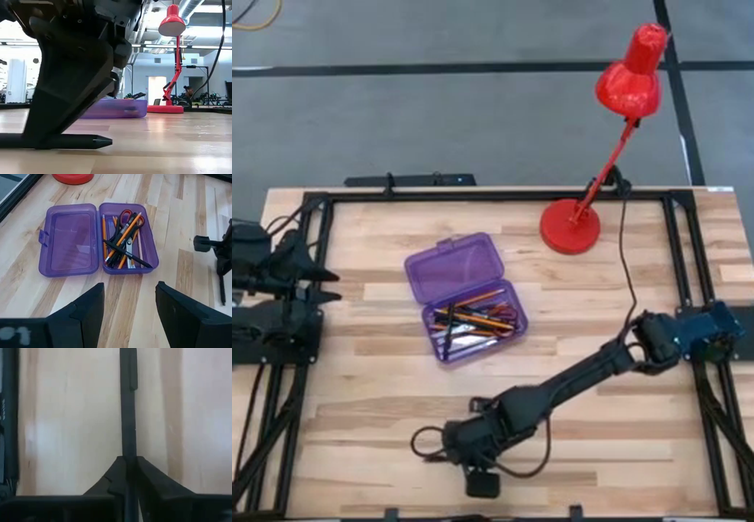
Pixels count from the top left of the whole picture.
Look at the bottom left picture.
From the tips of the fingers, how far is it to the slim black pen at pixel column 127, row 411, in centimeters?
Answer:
3.6 centimeters away.
